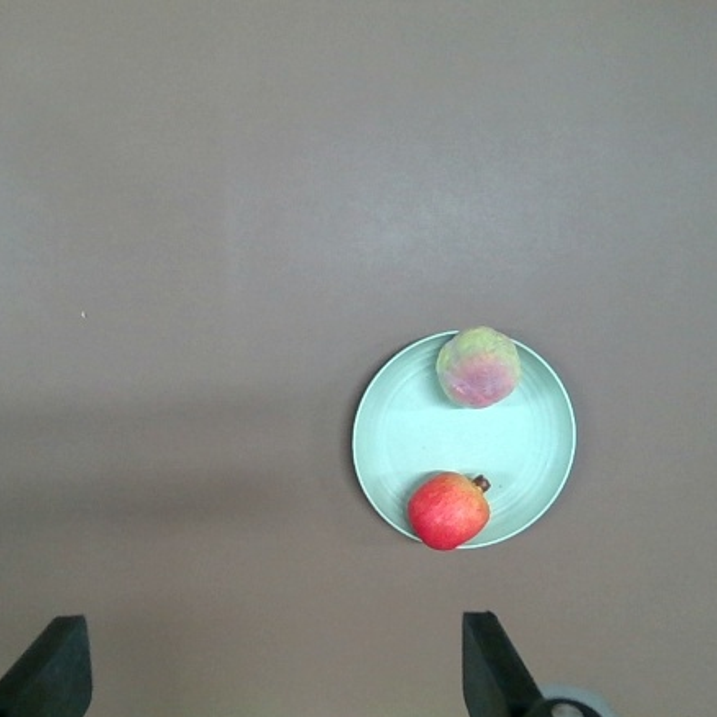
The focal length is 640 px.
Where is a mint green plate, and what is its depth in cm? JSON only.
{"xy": [414, 434], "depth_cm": 65.0}
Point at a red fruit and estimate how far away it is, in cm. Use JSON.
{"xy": [447, 506], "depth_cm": 60.8}
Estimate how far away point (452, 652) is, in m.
0.691
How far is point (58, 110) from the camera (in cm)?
61.2
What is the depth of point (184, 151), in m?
0.616
